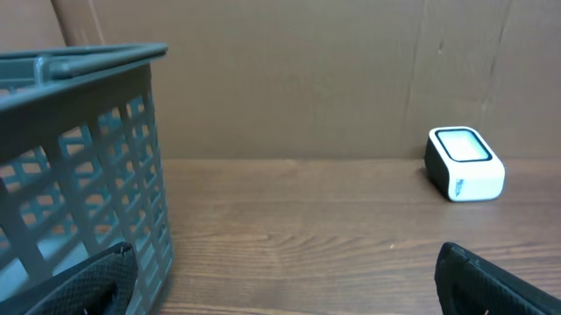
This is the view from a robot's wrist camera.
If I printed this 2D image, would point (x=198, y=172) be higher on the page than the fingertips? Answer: yes
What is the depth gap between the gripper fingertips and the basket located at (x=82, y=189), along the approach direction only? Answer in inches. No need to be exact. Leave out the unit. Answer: 3
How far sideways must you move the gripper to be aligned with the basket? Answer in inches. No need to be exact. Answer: left 5
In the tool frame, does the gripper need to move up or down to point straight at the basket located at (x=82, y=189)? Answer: down
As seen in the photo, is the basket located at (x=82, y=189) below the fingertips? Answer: no
